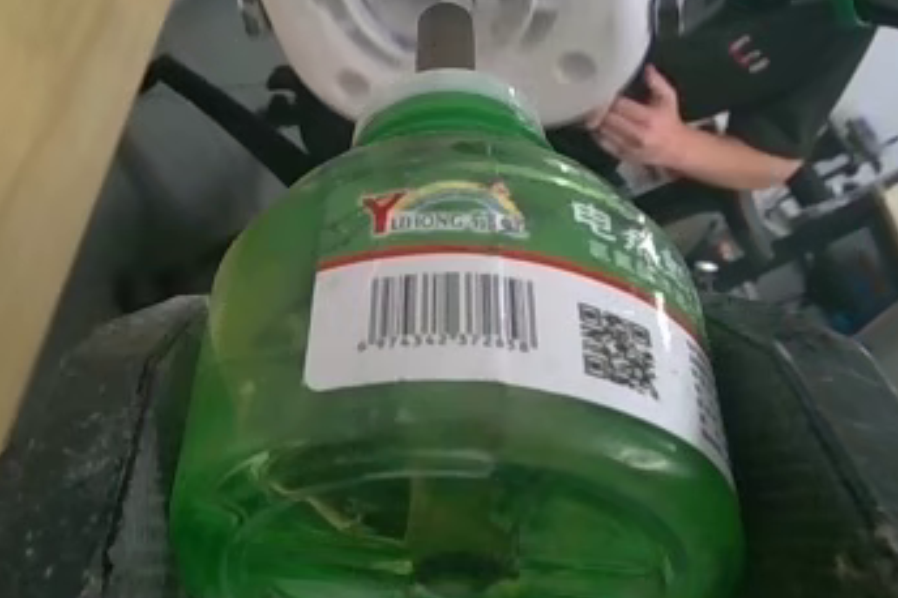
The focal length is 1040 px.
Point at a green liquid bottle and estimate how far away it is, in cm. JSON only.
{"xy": [452, 471], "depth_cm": 6.5}
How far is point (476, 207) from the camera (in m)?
0.075
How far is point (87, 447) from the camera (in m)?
0.070
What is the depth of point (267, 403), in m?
0.069
